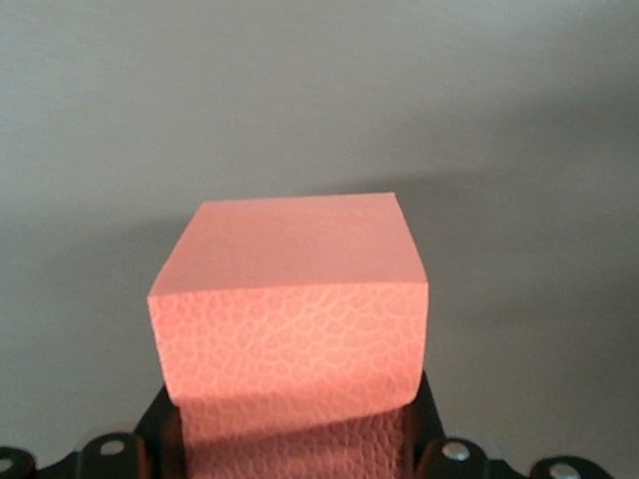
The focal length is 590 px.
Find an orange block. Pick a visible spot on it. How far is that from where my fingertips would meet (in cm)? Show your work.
Where the fingertips would meet: at (299, 415), depth ≈ 16.4 cm
Orange block: at (289, 300), depth ≈ 12.1 cm
Ahead = object depth - fingertip depth = 12.1 - 16.4 = -4.3 cm
Right of the fingertips ≈ 0.1 cm
Down from the fingertips ≈ -4.0 cm
Total distance = sqrt(ahead^2 + right^2 + down^2) = sqrt((-4.3)^2 + 0.1^2 + (-4.0)^2) = 5.9 cm
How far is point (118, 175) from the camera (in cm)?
24.7
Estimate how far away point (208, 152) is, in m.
0.247
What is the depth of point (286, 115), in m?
0.247
